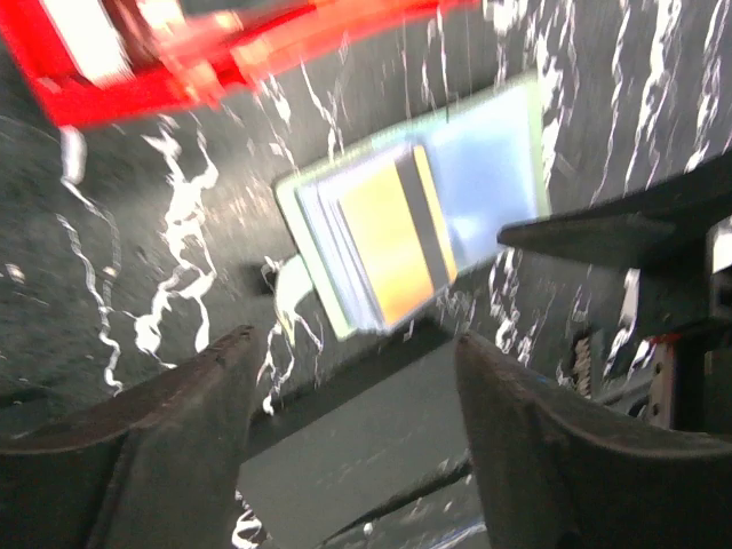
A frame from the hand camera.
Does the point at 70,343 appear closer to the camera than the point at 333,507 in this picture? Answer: yep
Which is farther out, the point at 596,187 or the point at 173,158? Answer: point at 596,187
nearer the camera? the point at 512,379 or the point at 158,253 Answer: point at 512,379
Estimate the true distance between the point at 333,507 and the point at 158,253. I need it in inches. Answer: 8
